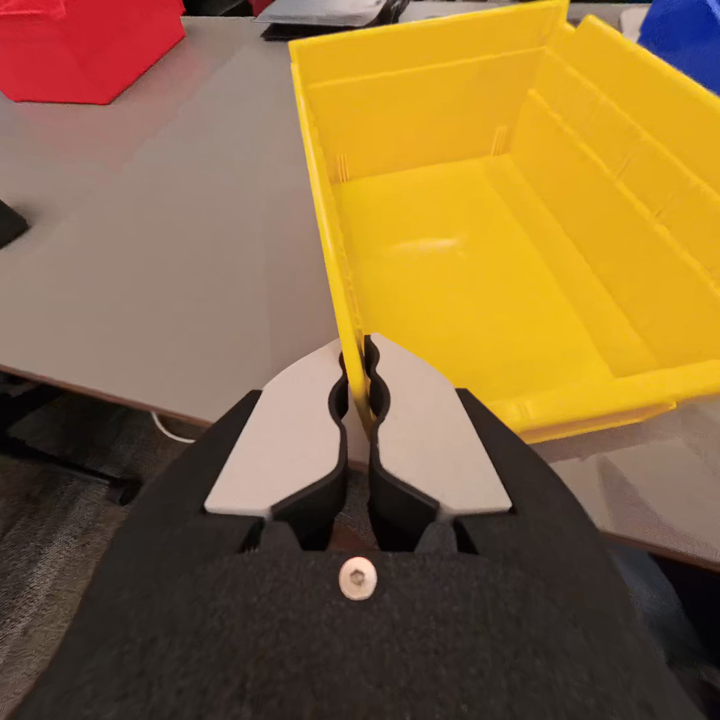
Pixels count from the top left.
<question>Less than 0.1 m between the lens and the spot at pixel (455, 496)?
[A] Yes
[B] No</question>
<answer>A</answer>
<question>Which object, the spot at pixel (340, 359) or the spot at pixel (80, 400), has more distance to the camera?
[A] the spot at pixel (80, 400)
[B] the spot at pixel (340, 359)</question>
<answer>A</answer>
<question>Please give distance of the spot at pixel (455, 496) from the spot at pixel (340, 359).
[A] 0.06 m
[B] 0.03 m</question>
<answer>A</answer>
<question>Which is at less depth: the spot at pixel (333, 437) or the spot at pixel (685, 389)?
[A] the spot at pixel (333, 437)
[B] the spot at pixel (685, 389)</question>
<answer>A</answer>
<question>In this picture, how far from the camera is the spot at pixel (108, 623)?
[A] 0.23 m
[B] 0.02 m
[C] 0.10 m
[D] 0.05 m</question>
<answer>D</answer>
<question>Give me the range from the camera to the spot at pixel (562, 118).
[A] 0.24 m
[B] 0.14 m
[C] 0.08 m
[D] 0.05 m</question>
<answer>A</answer>
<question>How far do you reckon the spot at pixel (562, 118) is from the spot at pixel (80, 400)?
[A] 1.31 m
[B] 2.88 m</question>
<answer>A</answer>
